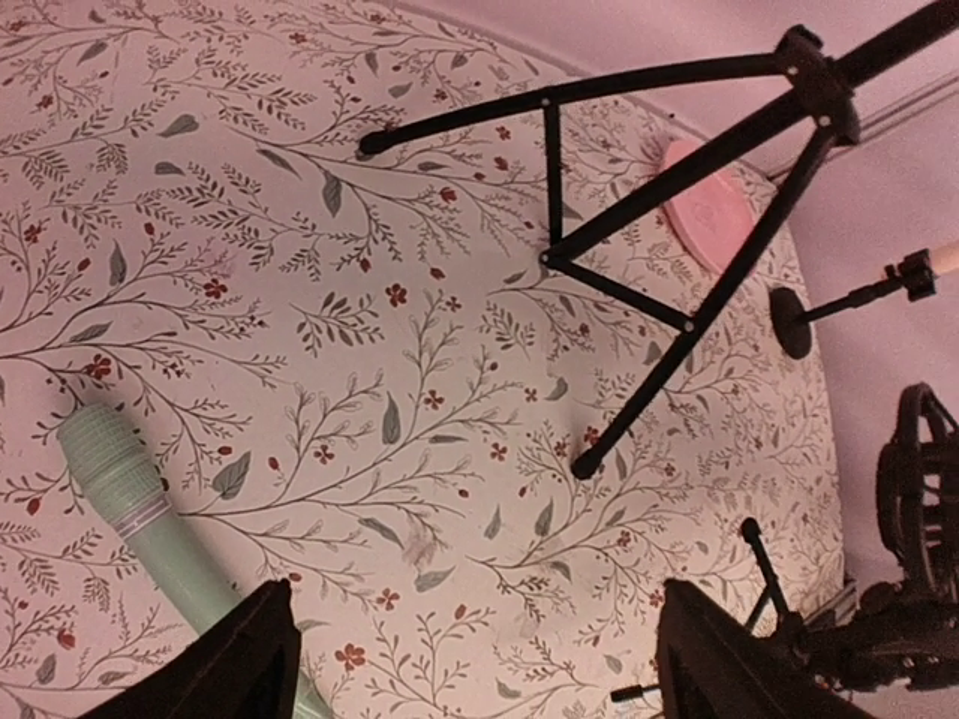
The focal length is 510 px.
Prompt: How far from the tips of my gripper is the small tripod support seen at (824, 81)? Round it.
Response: ~28 centimeters

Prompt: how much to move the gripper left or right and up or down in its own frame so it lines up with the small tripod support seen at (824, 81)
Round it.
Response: right 18 centimeters, then up 13 centimeters

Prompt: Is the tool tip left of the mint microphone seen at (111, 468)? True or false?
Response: false

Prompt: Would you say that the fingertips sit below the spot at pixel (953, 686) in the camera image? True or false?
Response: false

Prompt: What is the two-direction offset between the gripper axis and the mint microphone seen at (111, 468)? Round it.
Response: left 19 centimeters, then down 6 centimeters

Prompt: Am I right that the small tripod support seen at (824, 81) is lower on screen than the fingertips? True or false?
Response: false

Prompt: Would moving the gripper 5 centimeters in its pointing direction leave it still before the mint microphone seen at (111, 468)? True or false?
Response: true

